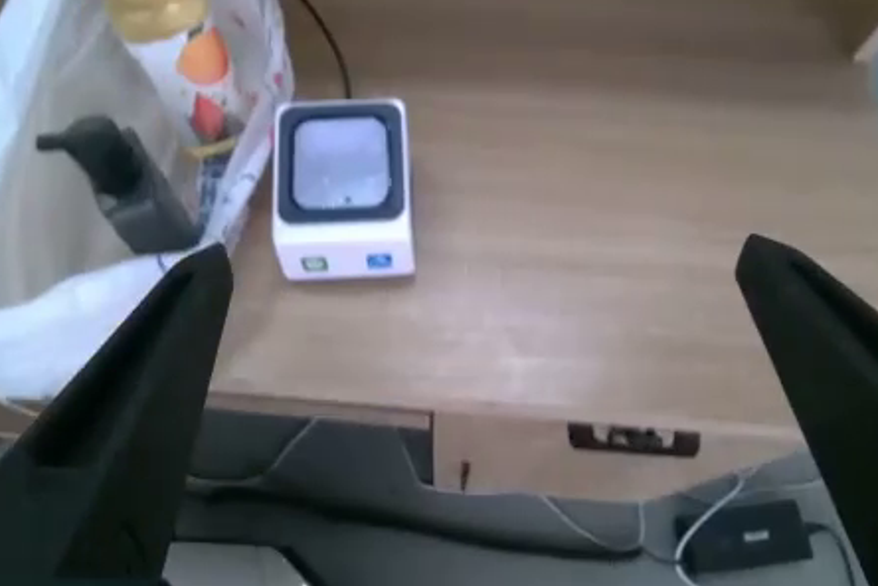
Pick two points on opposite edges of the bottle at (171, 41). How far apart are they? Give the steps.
Actual size ≈ 5.5 cm
Opposite edges: (137, 57), (213, 24)
Size in pixels = √((213 - 137)² + (57 - 24)²) = 83 px
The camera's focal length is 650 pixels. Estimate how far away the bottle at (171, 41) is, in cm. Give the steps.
Distance from the camera = focal length × actual size / size in pixels = 650 × 5.5 / 83 = 43.1 cm
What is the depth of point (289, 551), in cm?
108.9
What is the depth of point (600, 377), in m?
0.455
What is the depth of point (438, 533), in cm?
110.5
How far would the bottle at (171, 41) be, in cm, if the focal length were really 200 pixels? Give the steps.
Distance from the camera = focal length × actual size / size in pixels = 200 × 5.5 / 83 = 13.3 cm
